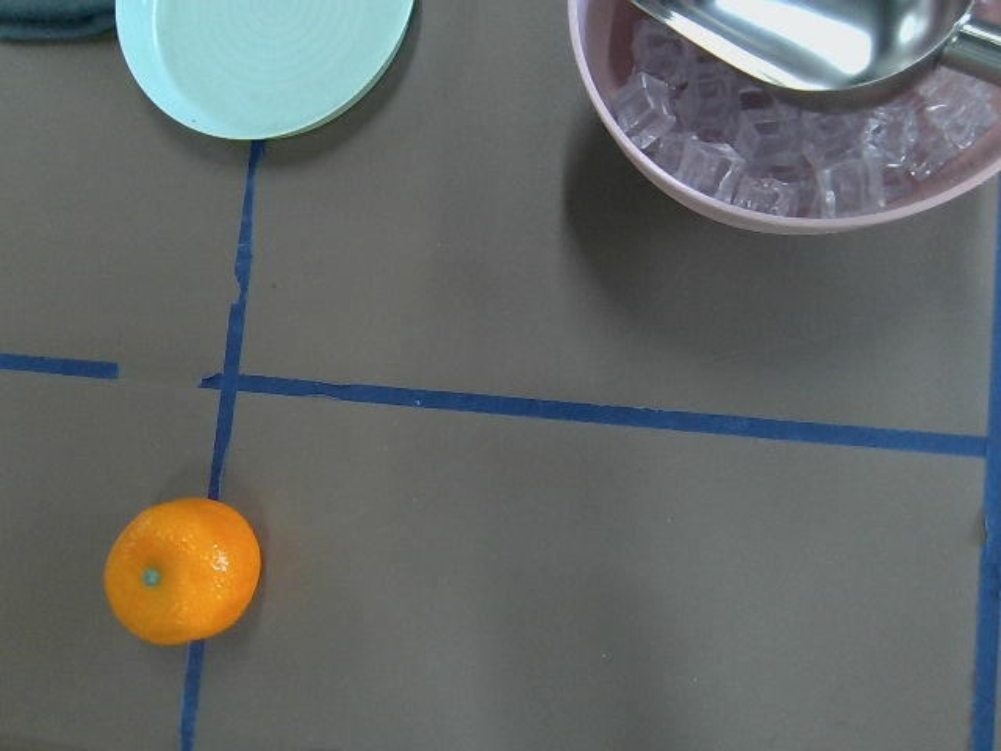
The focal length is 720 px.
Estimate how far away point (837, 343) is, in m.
0.363
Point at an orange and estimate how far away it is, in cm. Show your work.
Pixel: (182, 570)
Edge pixels: (169, 502), (196, 639)
Apparent size = √((196 - 169)² + (639 - 502)²) = 140 px
Physical size ≈ 7.0 cm
Distance from the camera = focal length × physical size / apparent size = 720 × 7.0 / 140 = 36.0 cm
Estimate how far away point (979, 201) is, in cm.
35.7
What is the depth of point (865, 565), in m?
0.353
